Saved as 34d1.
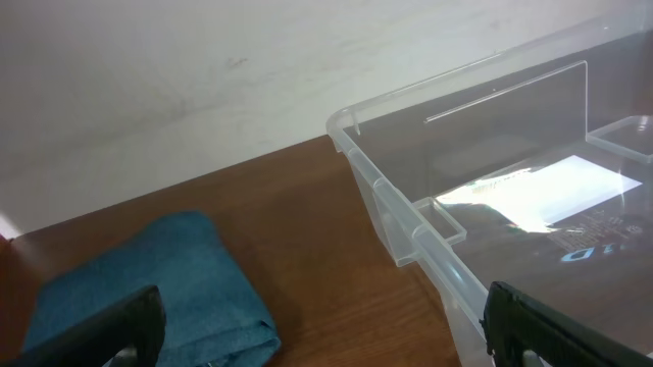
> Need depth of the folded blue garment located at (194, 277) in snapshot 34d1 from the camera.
~0.303 m
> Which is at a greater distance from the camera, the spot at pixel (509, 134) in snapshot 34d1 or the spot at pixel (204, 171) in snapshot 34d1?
The spot at pixel (204, 171) in snapshot 34d1
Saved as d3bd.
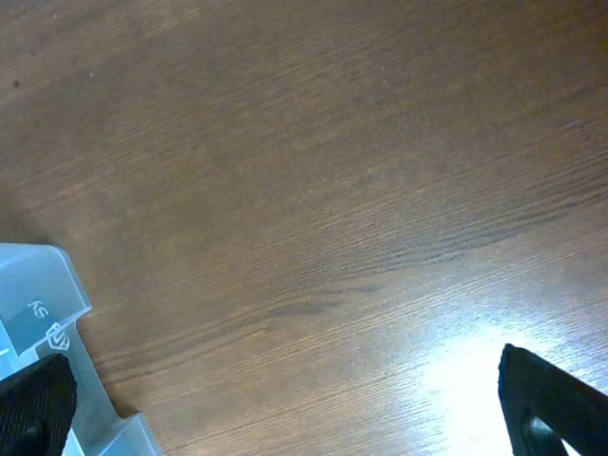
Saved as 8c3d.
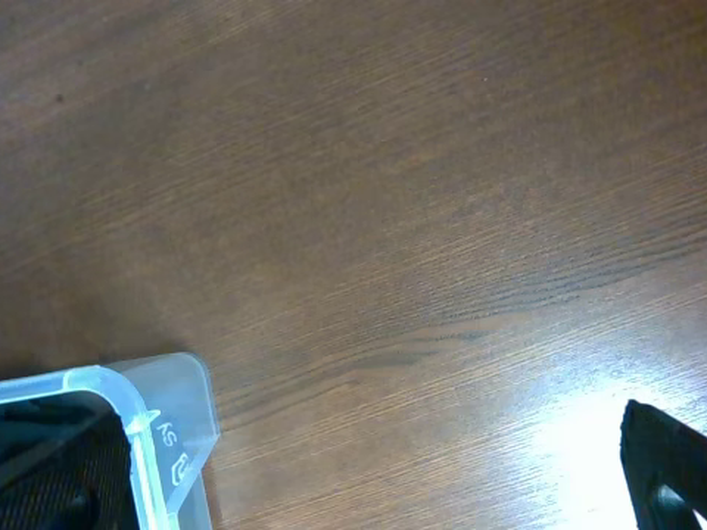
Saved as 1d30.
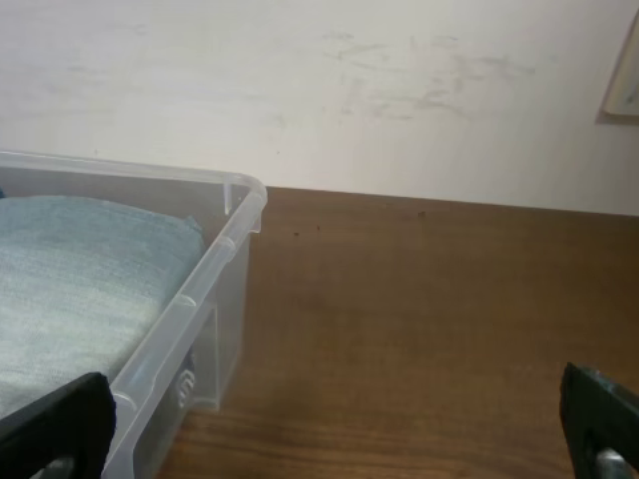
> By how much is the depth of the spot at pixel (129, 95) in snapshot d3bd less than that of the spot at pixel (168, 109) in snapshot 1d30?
0.239 m
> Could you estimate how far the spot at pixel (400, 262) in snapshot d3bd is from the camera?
~0.358 m
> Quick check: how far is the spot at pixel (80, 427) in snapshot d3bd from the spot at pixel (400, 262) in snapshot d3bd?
~0.288 m
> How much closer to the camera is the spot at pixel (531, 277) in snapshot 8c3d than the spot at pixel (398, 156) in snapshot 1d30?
0.257 m
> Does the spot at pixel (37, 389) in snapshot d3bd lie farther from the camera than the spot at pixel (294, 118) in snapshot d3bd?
No
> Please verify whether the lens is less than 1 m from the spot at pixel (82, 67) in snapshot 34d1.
Yes
